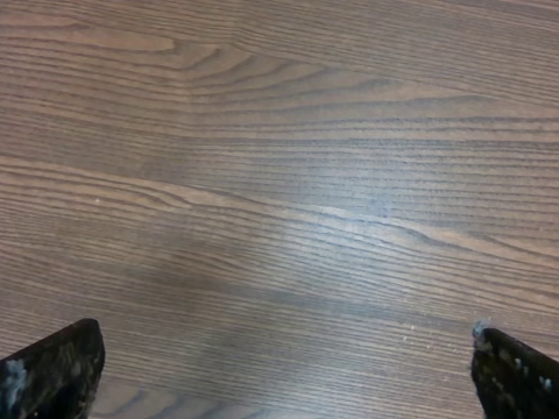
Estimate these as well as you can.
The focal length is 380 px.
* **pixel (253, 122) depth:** 12.5 inches
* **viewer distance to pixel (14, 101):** 12.6 inches
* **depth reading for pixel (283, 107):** 12.6 inches
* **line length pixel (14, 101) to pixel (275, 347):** 11.6 inches
